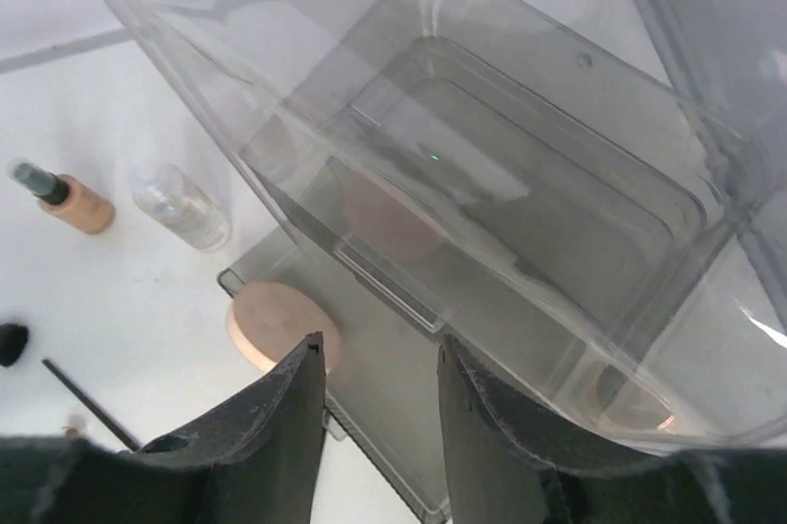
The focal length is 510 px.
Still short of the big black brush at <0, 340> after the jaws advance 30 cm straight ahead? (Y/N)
N
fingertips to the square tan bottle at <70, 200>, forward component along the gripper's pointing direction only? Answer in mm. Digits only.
239
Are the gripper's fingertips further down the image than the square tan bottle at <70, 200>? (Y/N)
Y
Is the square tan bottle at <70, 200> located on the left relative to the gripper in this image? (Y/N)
Y
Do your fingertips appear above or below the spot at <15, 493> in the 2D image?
above
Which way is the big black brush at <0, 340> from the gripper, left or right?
left
